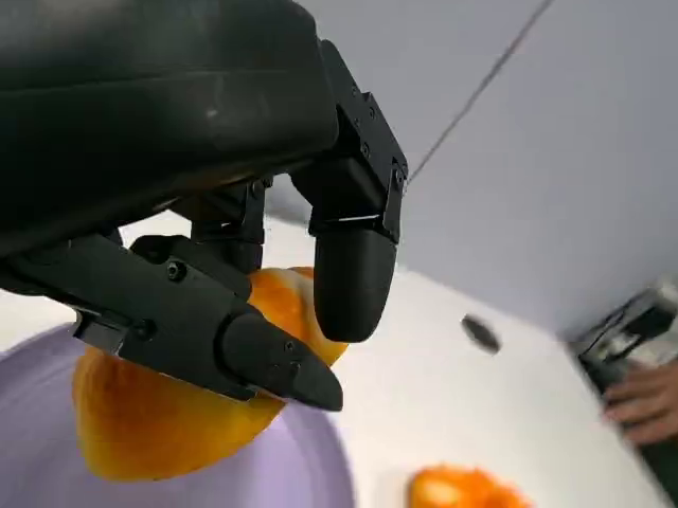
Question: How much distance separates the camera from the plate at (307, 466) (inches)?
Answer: The plate at (307, 466) sits about 9.4 inches away.

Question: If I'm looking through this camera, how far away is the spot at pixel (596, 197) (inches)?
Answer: Somewhere near 16.9 inches.

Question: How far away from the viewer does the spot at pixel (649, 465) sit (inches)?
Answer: It's roughly 16.6 inches from the lens.

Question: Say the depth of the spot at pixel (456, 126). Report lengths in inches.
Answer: 15.2 inches or so.

